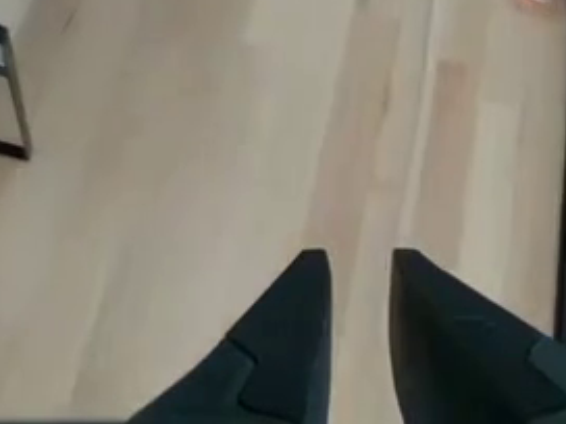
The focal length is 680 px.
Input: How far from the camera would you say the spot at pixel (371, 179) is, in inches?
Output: Around 23.5 in.
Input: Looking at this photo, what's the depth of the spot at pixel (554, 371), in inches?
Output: Around 2.7 in.
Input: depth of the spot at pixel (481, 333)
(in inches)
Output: Around 3.0 in.
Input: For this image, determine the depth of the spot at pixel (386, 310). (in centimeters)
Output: Around 56.5 cm.
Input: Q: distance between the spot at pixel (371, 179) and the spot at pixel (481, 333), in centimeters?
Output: Around 52.4 cm.
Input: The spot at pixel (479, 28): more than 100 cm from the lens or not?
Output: No.
